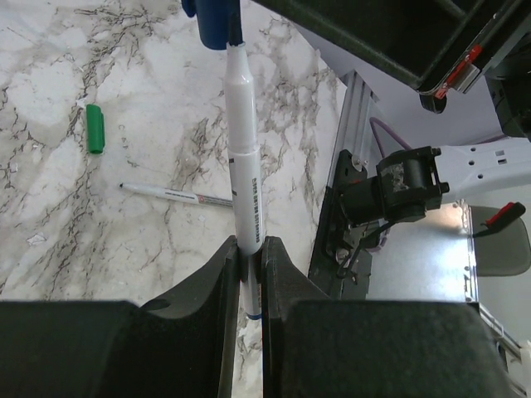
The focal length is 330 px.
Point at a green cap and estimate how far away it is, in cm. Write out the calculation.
Location: (94, 116)
Edges: (94, 104), (96, 154)
Size in the image = √((96 − 94)² + (154 − 104)²) = 50 px
Physical size ≈ 4.3 cm
Depth = focal length × physical size / size in the image = 330 × 4.3 / 50 = 28.4 cm
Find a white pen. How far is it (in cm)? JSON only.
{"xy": [191, 198], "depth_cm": 32.1}
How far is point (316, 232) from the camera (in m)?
0.451
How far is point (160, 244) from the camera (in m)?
0.296
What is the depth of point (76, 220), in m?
0.254
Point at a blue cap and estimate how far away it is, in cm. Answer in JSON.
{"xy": [212, 12], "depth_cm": 8.3}
